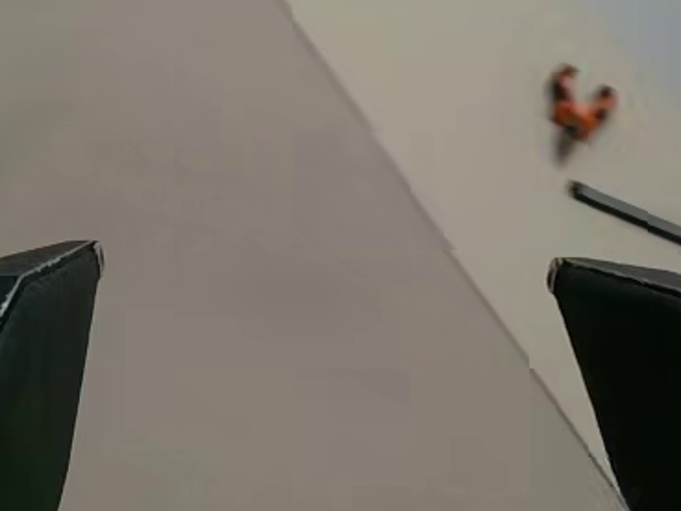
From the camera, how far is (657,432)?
0.267ft

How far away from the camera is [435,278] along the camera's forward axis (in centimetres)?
41.2

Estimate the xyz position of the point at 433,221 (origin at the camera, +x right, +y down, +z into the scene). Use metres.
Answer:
(0.056, -0.021, 0.449)

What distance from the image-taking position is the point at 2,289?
0.072 metres

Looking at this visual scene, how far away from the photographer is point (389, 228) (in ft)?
1.397

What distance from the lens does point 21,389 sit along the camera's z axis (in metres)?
0.069

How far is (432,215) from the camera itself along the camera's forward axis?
453 mm

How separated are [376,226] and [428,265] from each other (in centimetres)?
3.6

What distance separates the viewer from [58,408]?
0.081m

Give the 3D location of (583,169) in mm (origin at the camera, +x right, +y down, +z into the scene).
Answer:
(185, -67, 573)

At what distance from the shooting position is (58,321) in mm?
82

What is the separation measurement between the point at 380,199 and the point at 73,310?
1.181ft

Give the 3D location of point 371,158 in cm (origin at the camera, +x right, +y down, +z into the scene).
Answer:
(1.9, -6.3, 47.1)

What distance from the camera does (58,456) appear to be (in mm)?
80

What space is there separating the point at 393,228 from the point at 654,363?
34.7cm
